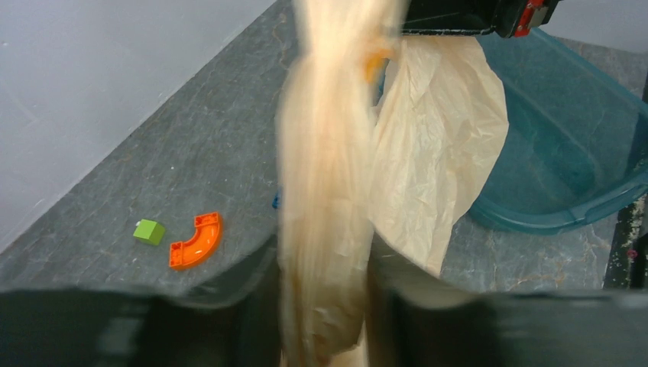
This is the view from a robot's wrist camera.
### Distance, the bag at column 324, row 230 to the spot at pixel column 604, row 273?
415 mm

### What is the distance between the camera and the spot at pixel column 604, row 273?
369 mm

### Say how far the spot at pixel column 501, row 66 is from the spot at pixel column 616, row 57.
187 mm

### How far does the bag at column 324, row 230 lie from the point of view of this shot?
108 mm

### Ranking the spot at pixel column 396, row 177 and the spot at pixel column 616, row 57 by distance from the camera, which comes out farther?
the spot at pixel column 616, row 57

